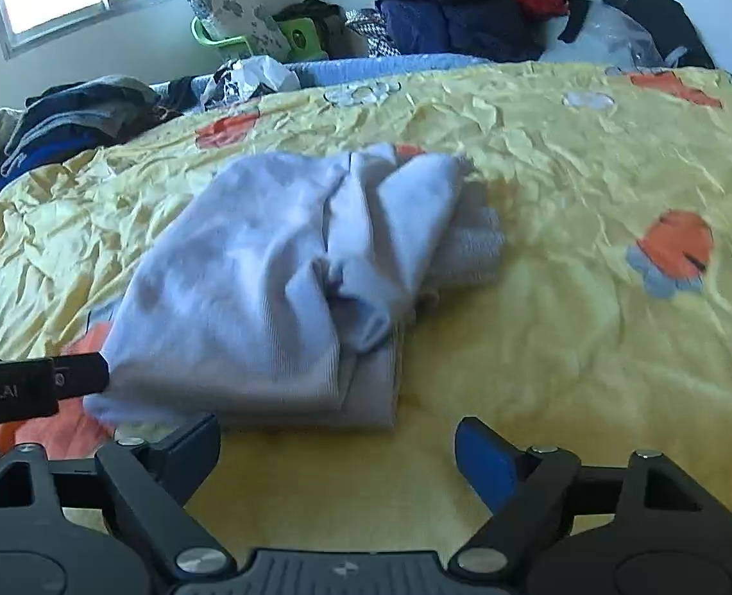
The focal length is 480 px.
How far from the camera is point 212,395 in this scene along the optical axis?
0.184 meters

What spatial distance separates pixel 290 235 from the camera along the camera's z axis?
24.8 cm

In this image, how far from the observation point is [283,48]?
2.014m

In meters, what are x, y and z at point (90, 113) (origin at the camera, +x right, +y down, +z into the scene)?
(-0.426, -0.291, 0.619)

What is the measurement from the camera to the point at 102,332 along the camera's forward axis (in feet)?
0.843

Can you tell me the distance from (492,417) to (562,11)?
5.402 ft

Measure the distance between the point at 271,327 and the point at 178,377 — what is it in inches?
1.82

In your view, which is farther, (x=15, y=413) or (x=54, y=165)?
(x=54, y=165)

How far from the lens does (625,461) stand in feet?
0.469

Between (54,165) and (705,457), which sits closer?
(705,457)

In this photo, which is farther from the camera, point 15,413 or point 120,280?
point 120,280

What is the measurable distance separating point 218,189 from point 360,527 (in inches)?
10.50

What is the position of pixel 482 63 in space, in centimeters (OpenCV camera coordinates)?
(17.3, -34.1, 62.7)

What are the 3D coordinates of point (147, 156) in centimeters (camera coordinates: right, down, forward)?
(-28.9, -19.0, 57.2)

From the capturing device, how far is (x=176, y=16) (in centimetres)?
195.4

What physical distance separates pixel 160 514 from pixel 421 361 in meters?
0.147

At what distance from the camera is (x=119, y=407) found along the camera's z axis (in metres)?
0.196

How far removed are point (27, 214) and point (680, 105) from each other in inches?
30.26

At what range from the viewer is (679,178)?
0.964 feet

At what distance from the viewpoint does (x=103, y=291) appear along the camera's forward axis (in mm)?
298

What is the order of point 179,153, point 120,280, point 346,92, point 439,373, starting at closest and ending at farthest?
point 439,373
point 120,280
point 179,153
point 346,92

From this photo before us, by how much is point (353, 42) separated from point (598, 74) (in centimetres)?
206.7

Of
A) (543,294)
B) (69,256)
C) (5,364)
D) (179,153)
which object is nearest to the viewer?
(5,364)
